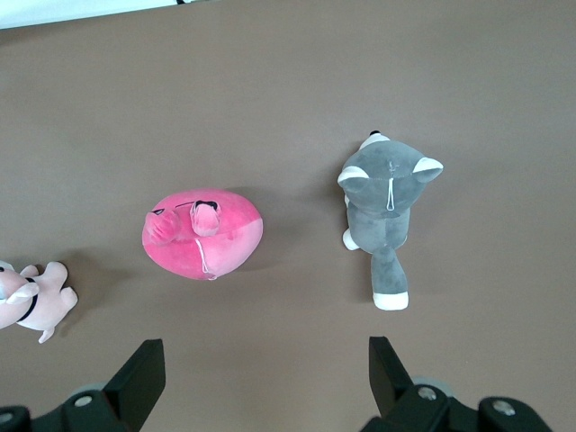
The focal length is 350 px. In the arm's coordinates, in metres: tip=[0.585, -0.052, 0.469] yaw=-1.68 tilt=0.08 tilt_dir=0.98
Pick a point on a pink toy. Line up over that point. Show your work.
Pink toy: at (201, 233)
Where the gripper would land: (299, 229)
Offset right in the image ≈ -0.122 m
Offset up in the image ≈ 0.016 m
Image right, in the arm's axes = (cos(yaw), sin(yaw)) = (cos(-1.68), sin(-1.68)) = (-0.109, -0.994)
Image up, in the arm's axes = (-sin(yaw), cos(yaw)) = (0.994, -0.109)
Move = offset right × image right + offset up × image up = -0.122 × (-0.109, -0.994) + 0.016 × (0.994, -0.109) = (0.029, 0.120) m
New position = tip + move = (0.585, -0.052) + (0.029, 0.120) = (0.614, 0.068) m
Distance to move = √(0.029² + 0.120²) = 0.123 m
Lined up before moving (within 0.02 m)? 0.123 ≥ 0.02, so no
